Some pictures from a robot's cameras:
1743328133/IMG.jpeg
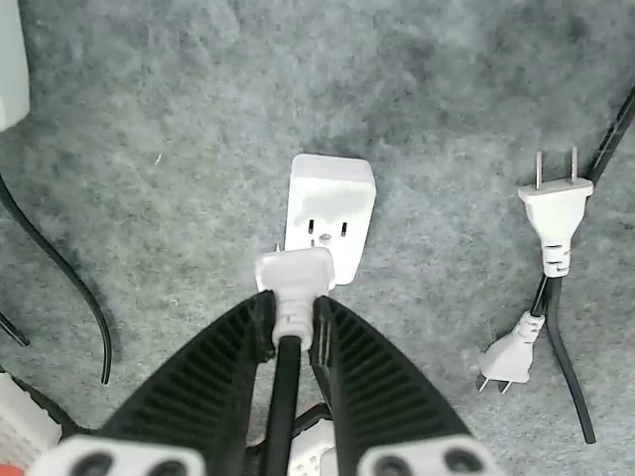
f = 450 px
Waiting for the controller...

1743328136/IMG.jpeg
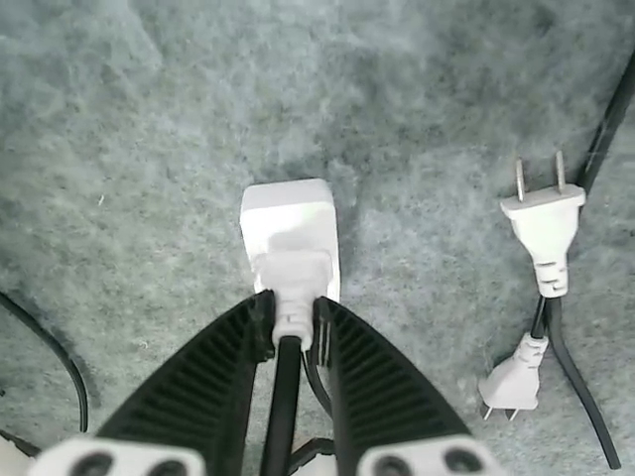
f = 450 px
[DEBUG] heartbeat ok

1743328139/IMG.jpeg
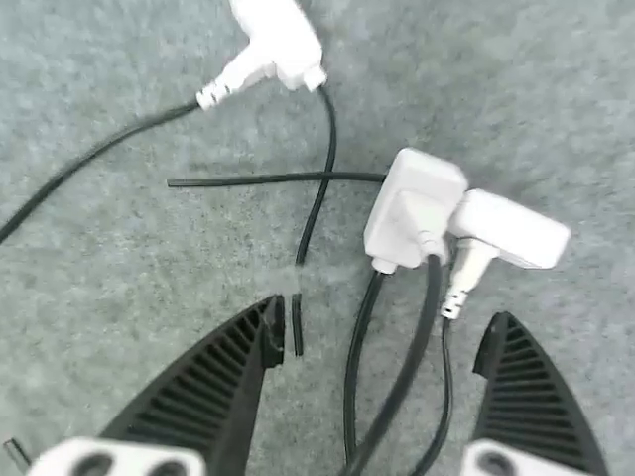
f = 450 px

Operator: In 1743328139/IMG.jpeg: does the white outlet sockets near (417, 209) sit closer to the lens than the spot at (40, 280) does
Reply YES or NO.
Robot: YES.
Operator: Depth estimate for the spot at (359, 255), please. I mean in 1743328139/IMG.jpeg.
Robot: 21.7 cm.
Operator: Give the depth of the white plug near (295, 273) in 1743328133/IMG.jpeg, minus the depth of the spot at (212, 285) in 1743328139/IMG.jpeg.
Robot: -6.7 cm.
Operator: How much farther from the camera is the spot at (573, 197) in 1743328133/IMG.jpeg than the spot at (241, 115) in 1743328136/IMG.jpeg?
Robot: 2.7 cm.
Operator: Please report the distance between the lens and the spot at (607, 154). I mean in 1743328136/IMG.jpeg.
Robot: 14.8 cm.
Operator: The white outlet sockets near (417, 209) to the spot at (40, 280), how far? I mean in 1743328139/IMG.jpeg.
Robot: 16.7 cm.
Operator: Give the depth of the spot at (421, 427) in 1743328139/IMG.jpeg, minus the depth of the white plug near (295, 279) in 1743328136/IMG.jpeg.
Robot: 8.2 cm.
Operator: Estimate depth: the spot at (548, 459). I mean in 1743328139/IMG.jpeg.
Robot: 7.6 cm.
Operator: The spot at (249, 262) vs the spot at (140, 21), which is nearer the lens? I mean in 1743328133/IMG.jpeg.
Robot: The spot at (140, 21).
